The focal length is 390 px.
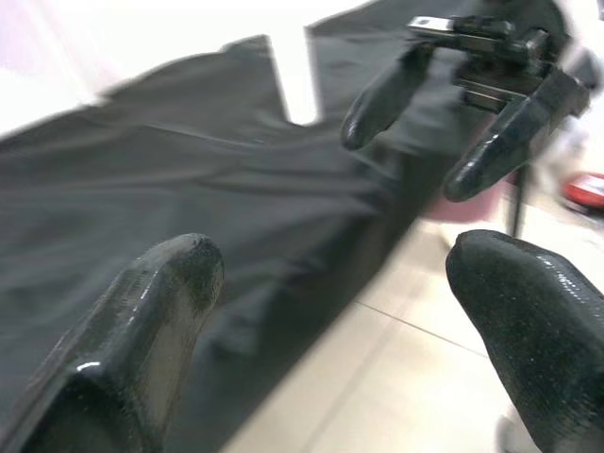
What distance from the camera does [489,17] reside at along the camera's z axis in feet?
0.617

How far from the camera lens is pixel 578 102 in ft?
0.593

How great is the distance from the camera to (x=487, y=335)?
8.6 cm

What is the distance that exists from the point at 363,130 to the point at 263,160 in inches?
4.05

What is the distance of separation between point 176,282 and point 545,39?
0.211m

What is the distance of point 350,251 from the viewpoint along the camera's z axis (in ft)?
0.769

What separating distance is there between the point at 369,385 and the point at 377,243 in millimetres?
698

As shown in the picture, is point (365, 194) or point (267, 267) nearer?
point (267, 267)

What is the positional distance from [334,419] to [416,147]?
0.723 m

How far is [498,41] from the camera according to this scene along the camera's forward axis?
0.604 feet

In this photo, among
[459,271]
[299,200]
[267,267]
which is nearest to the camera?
[459,271]

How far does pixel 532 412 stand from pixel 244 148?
29.7cm

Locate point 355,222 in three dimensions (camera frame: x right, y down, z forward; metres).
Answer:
(0.029, -0.002, 0.237)

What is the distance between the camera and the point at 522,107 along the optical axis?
0.560ft

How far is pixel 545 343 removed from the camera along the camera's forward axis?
2.60 inches

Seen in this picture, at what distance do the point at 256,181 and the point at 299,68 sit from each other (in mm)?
124

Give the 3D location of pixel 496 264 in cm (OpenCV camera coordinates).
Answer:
(4.1, 0.8, 8.2)

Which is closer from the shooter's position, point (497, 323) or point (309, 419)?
point (497, 323)

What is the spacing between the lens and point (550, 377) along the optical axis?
2.55 inches

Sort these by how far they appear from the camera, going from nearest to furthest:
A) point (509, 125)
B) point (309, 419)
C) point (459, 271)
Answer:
point (459, 271), point (509, 125), point (309, 419)

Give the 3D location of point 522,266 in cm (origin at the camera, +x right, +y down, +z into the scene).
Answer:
(4.2, 0.8, 7.5)

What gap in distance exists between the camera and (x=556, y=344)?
63mm

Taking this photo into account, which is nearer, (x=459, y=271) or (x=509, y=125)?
(x=459, y=271)
